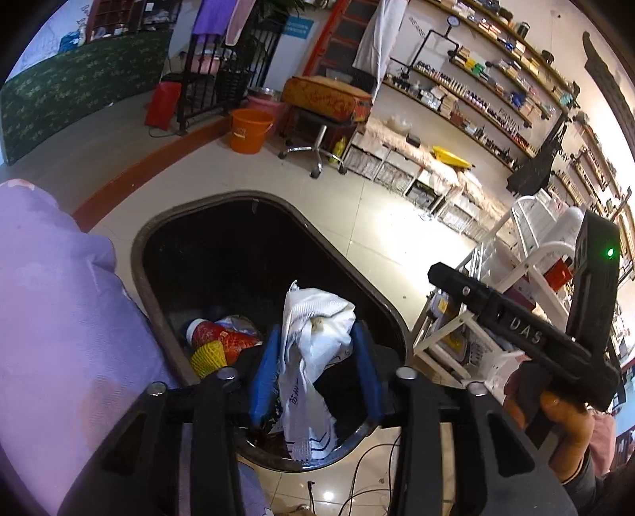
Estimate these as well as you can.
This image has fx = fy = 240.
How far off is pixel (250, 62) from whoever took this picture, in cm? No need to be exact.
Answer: 144
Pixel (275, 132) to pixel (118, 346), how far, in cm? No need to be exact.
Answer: 205
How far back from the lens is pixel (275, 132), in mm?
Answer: 1784
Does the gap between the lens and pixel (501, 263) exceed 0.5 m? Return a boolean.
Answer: True
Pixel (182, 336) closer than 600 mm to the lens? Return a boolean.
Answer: True
